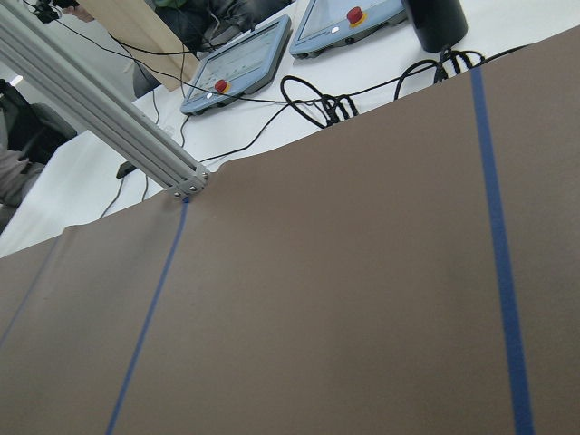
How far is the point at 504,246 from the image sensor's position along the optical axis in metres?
0.31

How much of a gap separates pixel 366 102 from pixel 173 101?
57.4 centimetres

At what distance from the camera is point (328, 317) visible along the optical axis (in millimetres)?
348

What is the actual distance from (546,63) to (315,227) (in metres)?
0.26

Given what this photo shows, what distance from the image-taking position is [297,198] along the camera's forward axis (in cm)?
44.8

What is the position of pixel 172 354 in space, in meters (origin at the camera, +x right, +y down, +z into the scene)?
(-0.115, 0.136, 0.409)

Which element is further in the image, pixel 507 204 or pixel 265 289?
pixel 265 289

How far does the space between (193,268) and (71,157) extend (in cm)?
86.6

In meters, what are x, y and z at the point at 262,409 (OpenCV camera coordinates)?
(-0.022, 0.152, 0.329)

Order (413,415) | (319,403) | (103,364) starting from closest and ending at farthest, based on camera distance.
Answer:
1. (413,415)
2. (319,403)
3. (103,364)

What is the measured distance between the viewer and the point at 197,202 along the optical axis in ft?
1.76

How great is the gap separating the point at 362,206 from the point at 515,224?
0.431 ft

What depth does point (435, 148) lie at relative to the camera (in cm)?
39.5

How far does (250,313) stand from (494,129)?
27.7 centimetres

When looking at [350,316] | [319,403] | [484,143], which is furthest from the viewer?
[484,143]

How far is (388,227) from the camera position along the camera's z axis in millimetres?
369

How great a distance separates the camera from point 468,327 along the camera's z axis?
28.9cm

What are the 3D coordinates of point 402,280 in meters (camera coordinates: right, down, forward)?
(0.090, 0.051, 0.334)

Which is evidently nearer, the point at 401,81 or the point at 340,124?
the point at 340,124

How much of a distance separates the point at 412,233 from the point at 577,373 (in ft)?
0.49

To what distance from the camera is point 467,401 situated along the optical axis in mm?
264

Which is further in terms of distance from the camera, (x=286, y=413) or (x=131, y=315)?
(x=131, y=315)

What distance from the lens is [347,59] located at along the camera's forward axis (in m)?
0.71
